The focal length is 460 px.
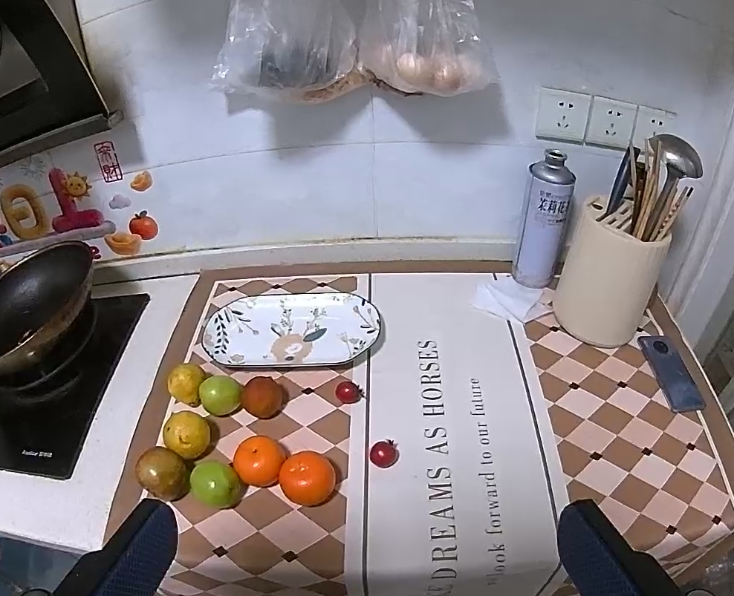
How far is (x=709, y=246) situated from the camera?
0.668 meters

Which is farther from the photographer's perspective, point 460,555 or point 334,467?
point 334,467

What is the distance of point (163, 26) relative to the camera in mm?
579

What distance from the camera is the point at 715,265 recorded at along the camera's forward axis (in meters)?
0.678

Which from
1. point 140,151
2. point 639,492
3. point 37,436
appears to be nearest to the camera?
point 639,492

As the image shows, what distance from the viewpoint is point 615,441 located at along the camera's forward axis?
0.543m

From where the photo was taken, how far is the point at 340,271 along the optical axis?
2.811 feet

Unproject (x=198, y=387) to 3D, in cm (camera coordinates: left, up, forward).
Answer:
(23.6, -12.0, 60.4)

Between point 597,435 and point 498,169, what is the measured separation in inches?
18.28

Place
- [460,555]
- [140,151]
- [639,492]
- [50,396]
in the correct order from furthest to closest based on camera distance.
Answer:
[140,151], [50,396], [639,492], [460,555]

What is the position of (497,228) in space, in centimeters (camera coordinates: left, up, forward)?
(-24.2, 13.5, 83.4)

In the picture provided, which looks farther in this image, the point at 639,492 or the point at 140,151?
the point at 140,151

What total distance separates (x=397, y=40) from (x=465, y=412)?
509mm

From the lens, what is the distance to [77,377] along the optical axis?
671mm

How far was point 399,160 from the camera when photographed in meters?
0.754

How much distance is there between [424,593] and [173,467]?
341 millimetres

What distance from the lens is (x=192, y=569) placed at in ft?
1.455

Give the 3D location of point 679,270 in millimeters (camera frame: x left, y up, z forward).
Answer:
(-608, 78, 751)

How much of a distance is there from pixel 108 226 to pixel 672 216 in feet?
3.233

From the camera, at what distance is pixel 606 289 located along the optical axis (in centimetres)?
62.1

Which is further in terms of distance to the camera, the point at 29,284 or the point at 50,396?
the point at 29,284

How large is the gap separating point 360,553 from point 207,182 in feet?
2.137

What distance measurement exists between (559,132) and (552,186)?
4.43 inches
